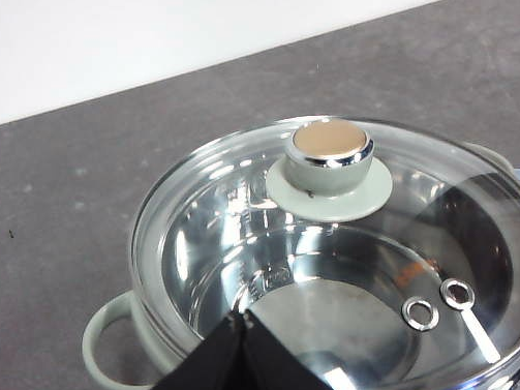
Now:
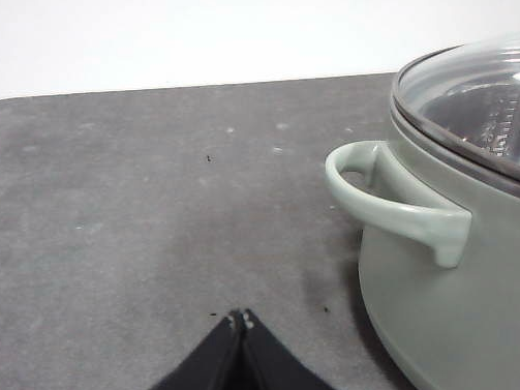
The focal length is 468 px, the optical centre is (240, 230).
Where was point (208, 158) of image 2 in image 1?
[11, 234]
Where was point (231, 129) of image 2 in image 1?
[29, 187]
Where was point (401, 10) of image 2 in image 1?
[168, 18]
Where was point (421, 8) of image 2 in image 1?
[186, 13]
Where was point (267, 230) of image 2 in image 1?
[82, 312]
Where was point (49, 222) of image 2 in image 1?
out of view
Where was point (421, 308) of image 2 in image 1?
out of view
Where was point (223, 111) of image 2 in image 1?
[18, 161]
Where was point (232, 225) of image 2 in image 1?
[47, 316]
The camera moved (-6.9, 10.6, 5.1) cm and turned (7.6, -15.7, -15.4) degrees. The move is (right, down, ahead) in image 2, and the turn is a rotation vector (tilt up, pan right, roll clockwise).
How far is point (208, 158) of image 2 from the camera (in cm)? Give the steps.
Same point in image 1: (11, 234)
Lens distortion: small
Corrected for the turn = (11, 234) rotated by (-7.6, 15.7, 15.4) degrees = (151, 253)
Parallax in y = 253 - 158 = 95 px
Pixels from centre = 253 - 230 = 23 px
Depth = (focal length * move down - pixels from centre * move ahead) / parallax = (468 * 10.6 - 23 * 5.1) / 95 = (4960.8 - 117.3) / 95 = 4843.5 / 95 = 51.0 cm
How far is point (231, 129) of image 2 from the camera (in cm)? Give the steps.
Same point in image 1: (29, 187)
Lens distortion: small
Corrected for the turn = (29, 187) rotated by (-7.6, 15.7, 15.4) degrees = (178, 216)
Parallax in y = 216 - 129 = 87 px
Pixels from centre = 216 - 230 = -14 px
Depth = (focal length * move down - pixels from centre * move ahead) / parallax = (468 * 10.6 - (-14) * 5.1) / 87 = (4960.8 - (-71.4)) / 87 = 5032.2 / 87 = 57.8 cm
